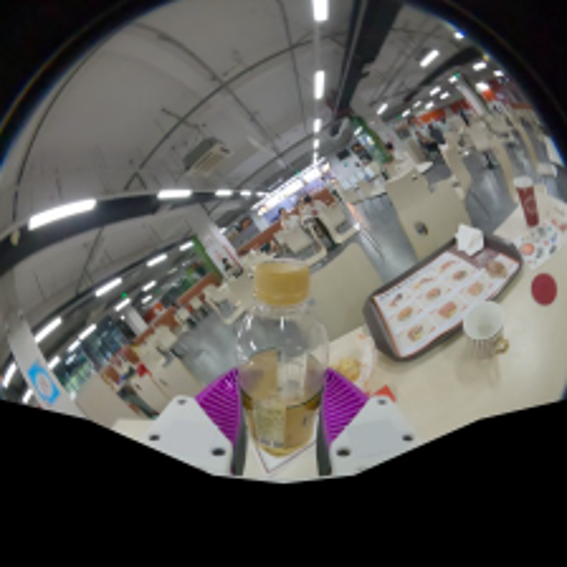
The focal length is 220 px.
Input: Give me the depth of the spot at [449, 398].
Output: I'd estimate 0.222 m.
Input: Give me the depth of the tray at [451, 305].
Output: I'd estimate 0.363 m.
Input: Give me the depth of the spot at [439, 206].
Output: I'd estimate 0.653 m.
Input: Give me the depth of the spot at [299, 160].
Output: I'd estimate 6.894 m.
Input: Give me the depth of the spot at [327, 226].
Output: I'd estimate 2.722 m.
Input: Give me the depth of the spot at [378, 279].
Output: I'd estimate 0.745 m.
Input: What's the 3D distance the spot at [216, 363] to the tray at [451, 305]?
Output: About 3.500 m.
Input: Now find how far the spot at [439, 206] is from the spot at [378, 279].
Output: About 0.391 m, straight-line.
